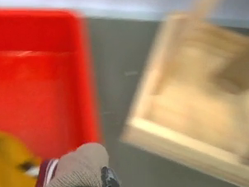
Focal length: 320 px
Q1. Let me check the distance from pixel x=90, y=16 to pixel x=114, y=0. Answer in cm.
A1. 5.5 centimeters.

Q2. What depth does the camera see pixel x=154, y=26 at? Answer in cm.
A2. 60.6 centimeters.

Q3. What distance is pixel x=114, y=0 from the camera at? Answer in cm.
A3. 60.2 centimeters.

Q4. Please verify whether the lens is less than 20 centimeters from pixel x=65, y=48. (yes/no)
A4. No.

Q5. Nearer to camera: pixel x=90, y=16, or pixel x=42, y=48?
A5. Pixel x=42, y=48.

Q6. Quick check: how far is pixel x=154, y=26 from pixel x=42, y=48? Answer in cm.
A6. 21.4 centimeters.

